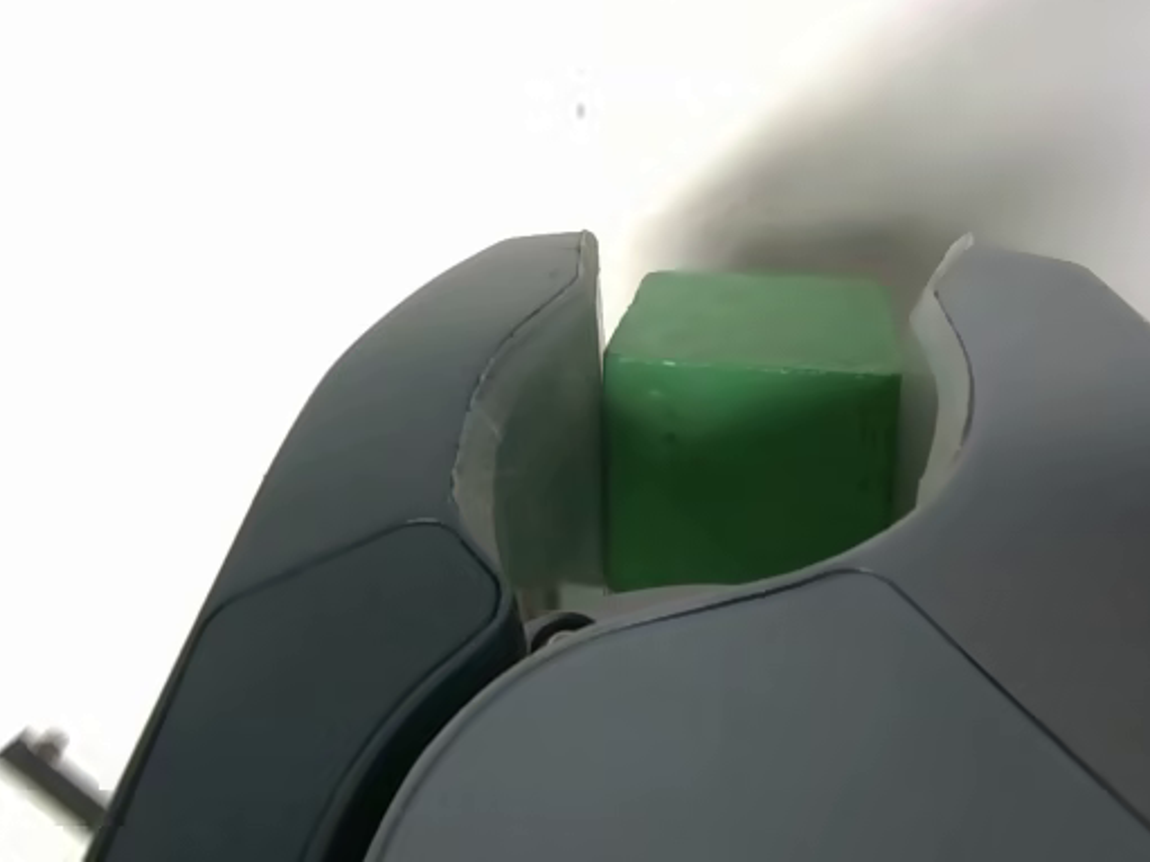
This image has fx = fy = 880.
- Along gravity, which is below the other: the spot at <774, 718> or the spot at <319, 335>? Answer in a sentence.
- It's the spot at <319, 335>.
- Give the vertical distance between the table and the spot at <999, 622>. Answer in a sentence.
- Its height is 172 mm.
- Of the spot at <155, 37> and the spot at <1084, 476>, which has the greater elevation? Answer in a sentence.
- It's the spot at <1084, 476>.
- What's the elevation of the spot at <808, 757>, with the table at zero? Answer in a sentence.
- Its height is 182 mm.
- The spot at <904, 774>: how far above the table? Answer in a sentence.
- It's 182 mm up.
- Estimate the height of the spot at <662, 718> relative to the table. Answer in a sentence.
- It's 179 mm up.
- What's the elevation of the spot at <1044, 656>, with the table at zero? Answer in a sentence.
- Its height is 175 mm.
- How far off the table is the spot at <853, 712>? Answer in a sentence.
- It's 179 mm up.
